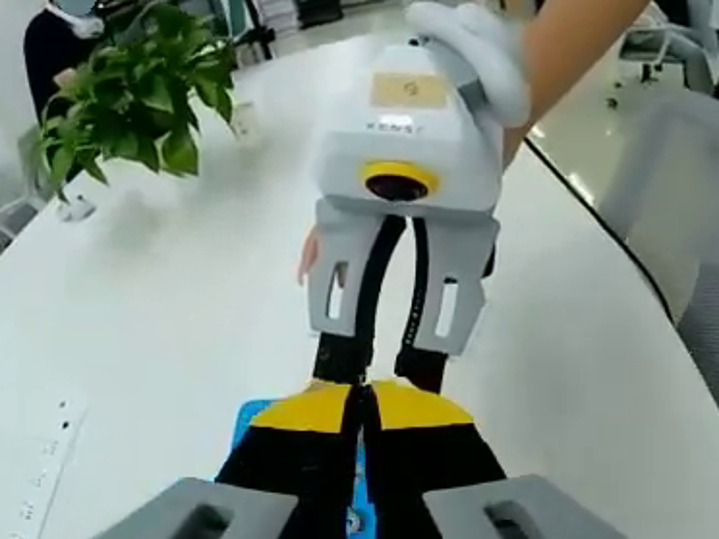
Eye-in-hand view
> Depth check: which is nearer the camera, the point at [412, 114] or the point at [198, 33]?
point at [412, 114]
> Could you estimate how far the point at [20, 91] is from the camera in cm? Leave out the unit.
202.7
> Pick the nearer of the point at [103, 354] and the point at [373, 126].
point at [373, 126]
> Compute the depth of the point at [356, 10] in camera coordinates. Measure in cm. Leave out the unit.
491.7
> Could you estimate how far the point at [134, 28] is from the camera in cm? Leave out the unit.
50.6
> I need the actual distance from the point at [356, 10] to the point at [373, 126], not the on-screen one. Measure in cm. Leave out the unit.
598.2
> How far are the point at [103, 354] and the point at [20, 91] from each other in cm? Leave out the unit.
305.3
